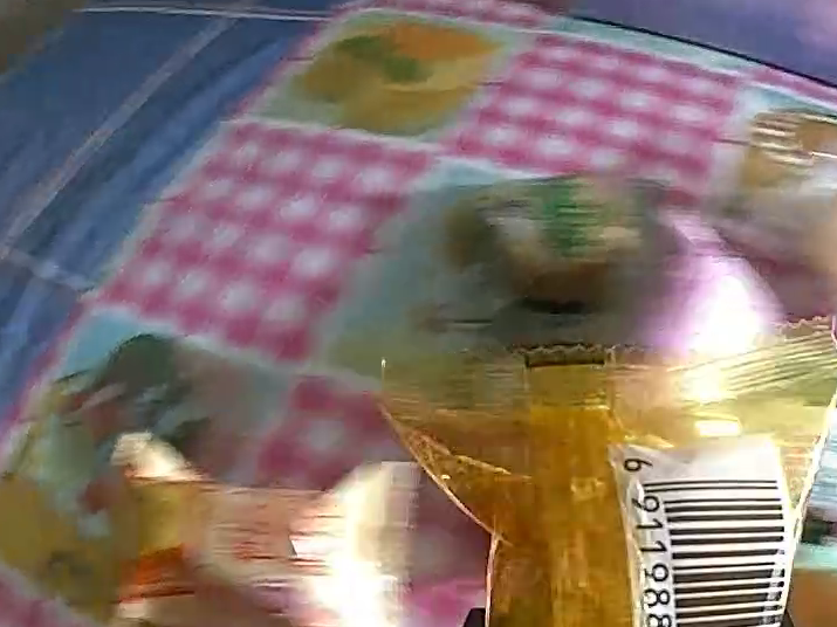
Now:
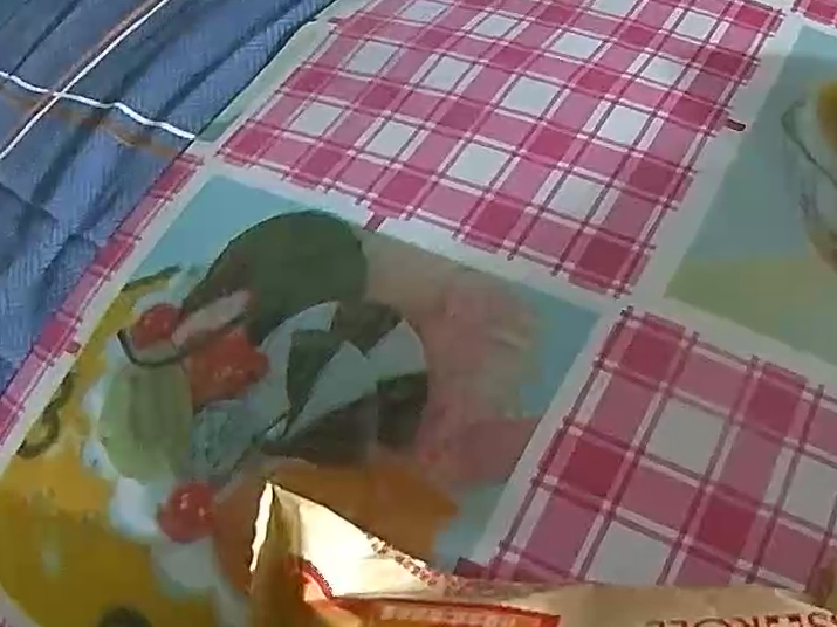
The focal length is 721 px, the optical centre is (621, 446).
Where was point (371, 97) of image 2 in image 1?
[184, 254]
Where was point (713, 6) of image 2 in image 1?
[389, 159]
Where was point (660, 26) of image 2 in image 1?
[352, 181]
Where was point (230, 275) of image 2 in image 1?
[110, 373]
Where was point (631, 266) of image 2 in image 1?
[309, 347]
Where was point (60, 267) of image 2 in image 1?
[17, 370]
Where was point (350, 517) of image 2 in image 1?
[168, 491]
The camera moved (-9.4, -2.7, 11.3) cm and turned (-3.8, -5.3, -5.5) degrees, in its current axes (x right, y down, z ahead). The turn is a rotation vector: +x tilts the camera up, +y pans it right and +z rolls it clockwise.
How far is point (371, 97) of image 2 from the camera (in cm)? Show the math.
In image 1: (184, 254)
Lens distortion: too large to triangulate
Estimated depth ≈ 17.0 cm
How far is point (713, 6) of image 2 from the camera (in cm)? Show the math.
In image 1: (389, 159)
Lens distortion: too large to triangulate
Estimated depth ≈ 19.1 cm
